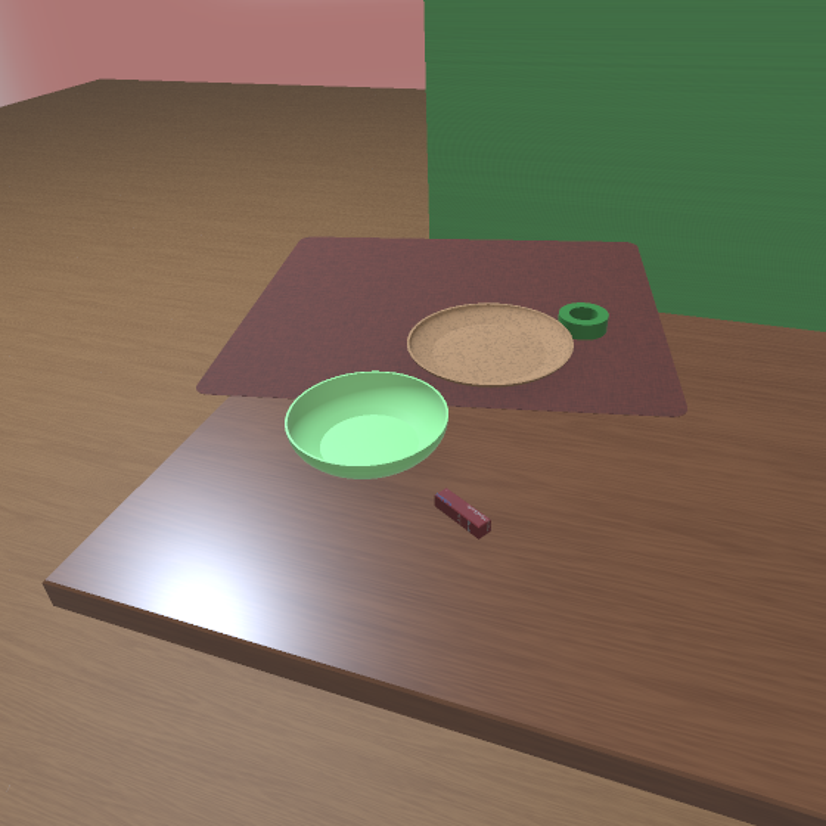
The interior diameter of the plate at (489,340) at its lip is 17.2 centimeters.
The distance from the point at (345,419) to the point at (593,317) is 32.6 centimeters.
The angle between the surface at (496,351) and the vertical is 90 degrees.
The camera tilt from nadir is 55 degrees.
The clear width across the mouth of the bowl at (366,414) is 13.8 centimeters.
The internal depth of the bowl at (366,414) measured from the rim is 3.2 centimeters.
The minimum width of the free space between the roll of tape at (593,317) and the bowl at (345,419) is 21.7 centimeters.
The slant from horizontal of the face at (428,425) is 38 degrees.
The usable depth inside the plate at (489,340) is 1.4 centimeters.
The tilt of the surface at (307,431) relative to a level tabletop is 40 degrees.
